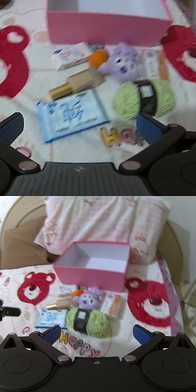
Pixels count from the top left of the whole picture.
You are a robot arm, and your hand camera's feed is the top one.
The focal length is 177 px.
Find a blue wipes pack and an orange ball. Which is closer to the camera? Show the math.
Blue wipes pack: at (72, 116), depth ≈ 34.3 cm
Orange ball: at (97, 58), depth ≈ 38.8 cm
Depths: 34.3 < 38.8
Closer: blue wipes pack
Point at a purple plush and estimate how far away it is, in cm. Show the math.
Position in the image: (122, 65)
Edge pixels: (109, 55), (138, 72)
Apparent span = √((138 - 109)² + (72 - 55)²) = 34 px
True span ≈ 7.7 cm
Depth = focal length · true span / apparent span = 177 · 7.7 / 34 = 40.1 cm
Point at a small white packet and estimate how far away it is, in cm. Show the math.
Position in the image: (72, 55)
Edge pixels: (52, 62), (91, 49)
Apparent span = √((91 - 52)² + (62 - 49)²) = 41 px
True span ≈ 9.5 cm
Depth = focal length · true span / apparent span = 177 · 9.5 / 41 = 41.0 cm
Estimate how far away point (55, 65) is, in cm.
40.2
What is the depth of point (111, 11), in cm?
47.8
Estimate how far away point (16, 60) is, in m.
0.405
